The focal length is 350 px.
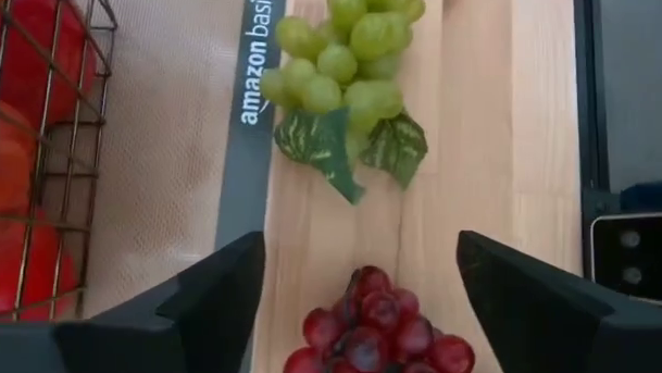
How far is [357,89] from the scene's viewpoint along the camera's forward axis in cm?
14.7

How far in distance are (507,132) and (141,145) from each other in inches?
8.37

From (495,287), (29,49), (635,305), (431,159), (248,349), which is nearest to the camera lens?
(635,305)

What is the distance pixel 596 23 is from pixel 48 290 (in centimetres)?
34.9

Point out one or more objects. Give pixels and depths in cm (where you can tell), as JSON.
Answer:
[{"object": "basket wire", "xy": [44, 151]}, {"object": "green grapes", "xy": [347, 53], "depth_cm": 15.6}, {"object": "red grapes", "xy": [374, 335], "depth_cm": 15.3}]

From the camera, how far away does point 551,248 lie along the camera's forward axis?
8.08 inches

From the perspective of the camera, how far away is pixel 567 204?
0.692 ft

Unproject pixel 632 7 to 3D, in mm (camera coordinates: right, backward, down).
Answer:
(206, -241, -123)

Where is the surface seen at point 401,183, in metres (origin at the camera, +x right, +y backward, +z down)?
(0.037, -0.187, -0.002)

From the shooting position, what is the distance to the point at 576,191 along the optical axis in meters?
0.21

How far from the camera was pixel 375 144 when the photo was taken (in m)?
0.20

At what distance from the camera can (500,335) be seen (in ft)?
0.27

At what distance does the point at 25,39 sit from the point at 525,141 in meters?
0.25

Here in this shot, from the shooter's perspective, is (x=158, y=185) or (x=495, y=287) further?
(x=158, y=185)

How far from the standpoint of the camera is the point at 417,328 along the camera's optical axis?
159 mm

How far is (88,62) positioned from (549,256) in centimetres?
27.7

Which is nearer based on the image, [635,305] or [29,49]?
[635,305]

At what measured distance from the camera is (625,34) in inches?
9.32
